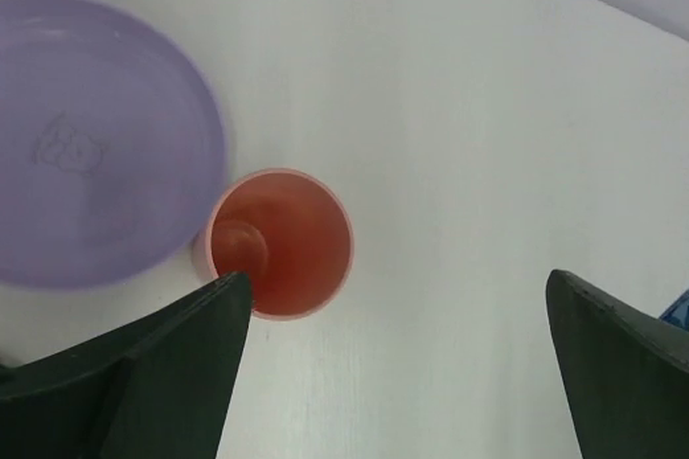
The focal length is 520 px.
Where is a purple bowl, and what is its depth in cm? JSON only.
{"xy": [93, 136], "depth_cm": 36.4}
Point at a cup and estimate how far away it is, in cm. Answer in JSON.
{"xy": [278, 228], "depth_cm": 38.5}
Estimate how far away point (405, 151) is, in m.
0.495
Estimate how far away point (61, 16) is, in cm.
36.1
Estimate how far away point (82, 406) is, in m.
0.072
